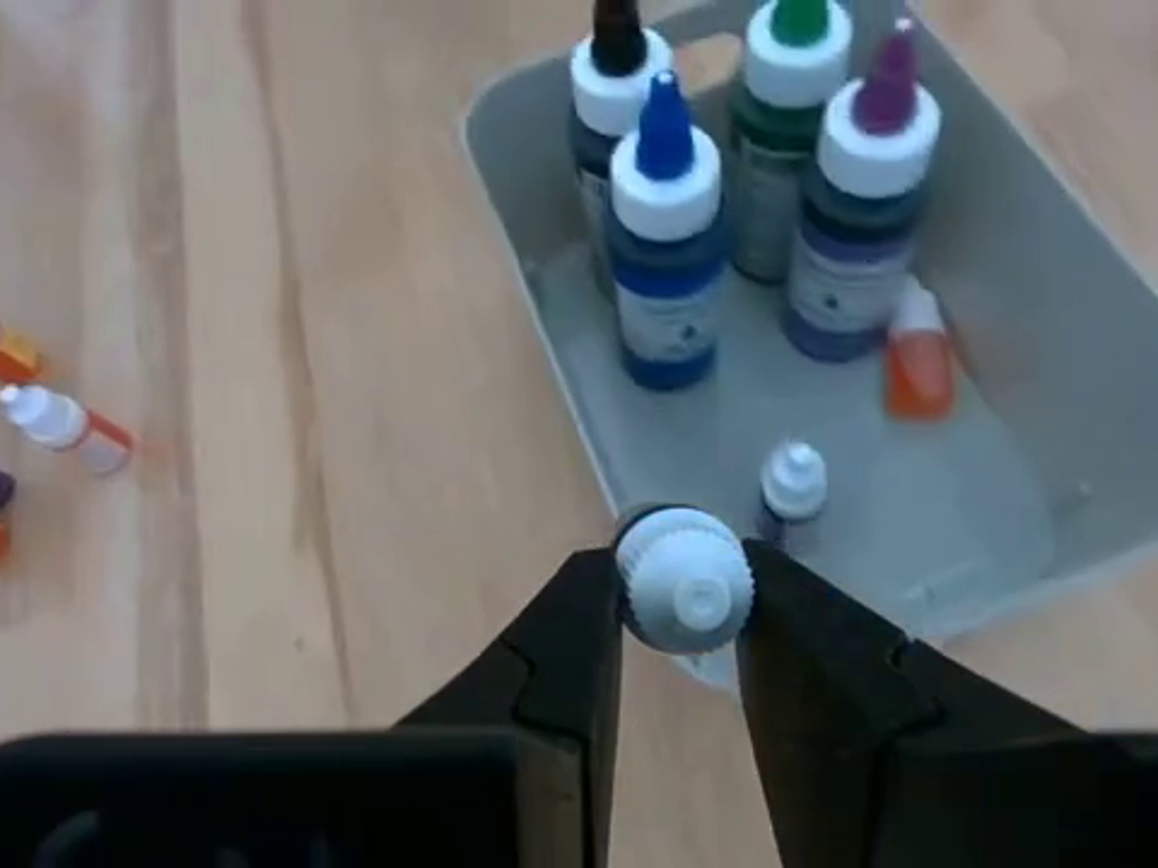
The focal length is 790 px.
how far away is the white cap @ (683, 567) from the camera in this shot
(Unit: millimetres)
87 millimetres
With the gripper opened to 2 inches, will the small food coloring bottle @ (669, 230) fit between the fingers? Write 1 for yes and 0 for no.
1
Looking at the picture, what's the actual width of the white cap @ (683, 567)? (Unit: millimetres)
15 millimetres
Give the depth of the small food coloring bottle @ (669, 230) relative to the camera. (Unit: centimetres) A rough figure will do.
20 centimetres
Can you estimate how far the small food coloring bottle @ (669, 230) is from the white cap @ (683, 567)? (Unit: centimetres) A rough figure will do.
13 centimetres
